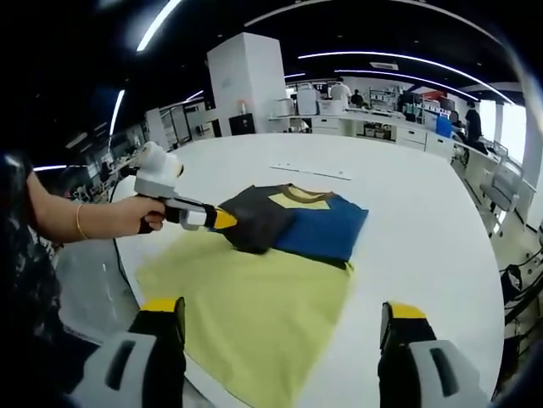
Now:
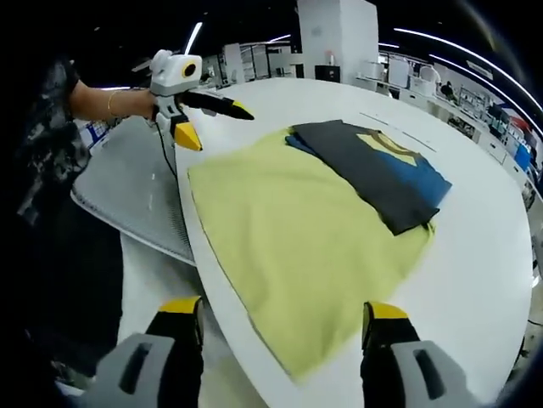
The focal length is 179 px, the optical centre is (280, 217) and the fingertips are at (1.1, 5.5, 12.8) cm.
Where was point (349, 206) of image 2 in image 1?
[277, 268]
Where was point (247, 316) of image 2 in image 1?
[224, 388]
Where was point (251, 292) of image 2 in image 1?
[220, 372]
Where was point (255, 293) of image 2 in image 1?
[222, 371]
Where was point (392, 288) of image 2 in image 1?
[327, 335]
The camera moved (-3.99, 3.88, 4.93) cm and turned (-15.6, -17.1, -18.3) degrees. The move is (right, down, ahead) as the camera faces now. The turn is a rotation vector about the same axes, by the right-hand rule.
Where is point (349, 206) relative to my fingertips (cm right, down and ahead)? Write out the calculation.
Match in image 1: (277, 268)
Lens distortion: too large to triangulate
Depth by eye ≈ 21.9 cm
Right of the camera ≈ 9.0 cm
Down from the camera ≈ -1.5 cm
From the fingertips = (right, down, depth) - fingertips = (9.0, -1.5, 21.9) - (1.1, 5.5, 12.8) = (7.9, -7.0, 9.1) cm
Between the fingers? no
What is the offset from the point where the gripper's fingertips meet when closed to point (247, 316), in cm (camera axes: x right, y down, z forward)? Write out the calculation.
Match in image 1: (224, 388)
Lens distortion: too large to triangulate
Depth by eye ≈ 14.6 cm
Right of the camera ≈ -3.0 cm
Down from the camera ≈ 9.1 cm
From the fingertips = (right, down, depth) - fingertips = (-3.0, 9.1, 14.6) - (1.1, 5.5, 12.8) = (-4.1, 3.6, 1.8) cm
Between the fingers? no
